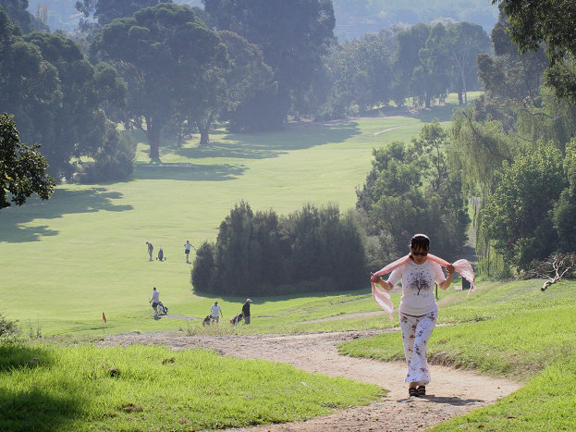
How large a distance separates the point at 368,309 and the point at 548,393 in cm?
2480

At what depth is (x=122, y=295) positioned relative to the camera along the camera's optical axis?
45.8 metres

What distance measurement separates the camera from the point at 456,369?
1547 cm

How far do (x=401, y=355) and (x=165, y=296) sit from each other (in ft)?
100

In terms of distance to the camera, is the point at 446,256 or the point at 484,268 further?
the point at 446,256

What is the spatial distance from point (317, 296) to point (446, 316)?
21.7m

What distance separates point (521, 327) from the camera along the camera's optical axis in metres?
17.5

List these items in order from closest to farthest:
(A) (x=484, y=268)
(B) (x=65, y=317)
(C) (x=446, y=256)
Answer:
(B) (x=65, y=317), (A) (x=484, y=268), (C) (x=446, y=256)

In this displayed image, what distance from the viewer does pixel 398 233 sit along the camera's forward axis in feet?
191

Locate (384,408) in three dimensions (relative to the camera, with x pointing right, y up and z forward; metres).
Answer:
(1.41, -2.84, 11.65)

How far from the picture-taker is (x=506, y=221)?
45.1m

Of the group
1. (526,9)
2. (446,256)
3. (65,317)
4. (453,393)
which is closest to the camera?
(453,393)

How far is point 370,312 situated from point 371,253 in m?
17.6

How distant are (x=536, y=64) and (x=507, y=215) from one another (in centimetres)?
3905

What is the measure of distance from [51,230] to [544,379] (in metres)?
62.4

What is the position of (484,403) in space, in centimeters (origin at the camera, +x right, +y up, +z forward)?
(282, -272, 1150)

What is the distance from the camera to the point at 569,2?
23751 millimetres

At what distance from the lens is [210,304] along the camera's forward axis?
43588 mm

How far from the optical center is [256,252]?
4872 centimetres

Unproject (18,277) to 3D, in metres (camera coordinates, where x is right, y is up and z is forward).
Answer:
(-17.59, -3.99, 50.30)

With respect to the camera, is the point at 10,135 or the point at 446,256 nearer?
the point at 10,135

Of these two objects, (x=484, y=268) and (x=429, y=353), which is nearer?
(x=429, y=353)

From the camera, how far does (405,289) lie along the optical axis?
12.1m
